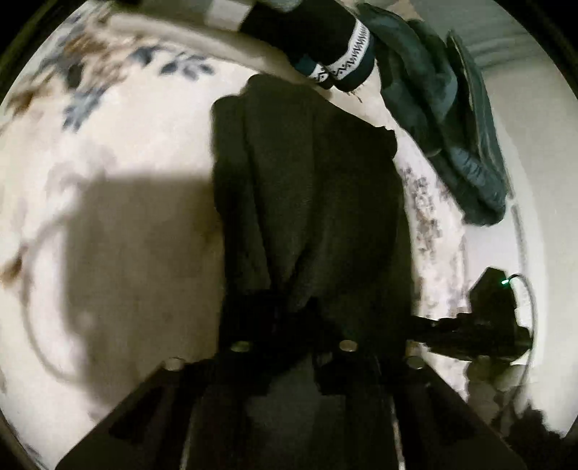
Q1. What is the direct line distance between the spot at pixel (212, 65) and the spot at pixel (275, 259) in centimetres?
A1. 17.6 centimeters

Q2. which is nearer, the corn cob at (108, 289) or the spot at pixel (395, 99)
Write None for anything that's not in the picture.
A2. None

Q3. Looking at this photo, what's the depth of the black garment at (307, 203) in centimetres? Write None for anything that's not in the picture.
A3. 15.4 centimeters

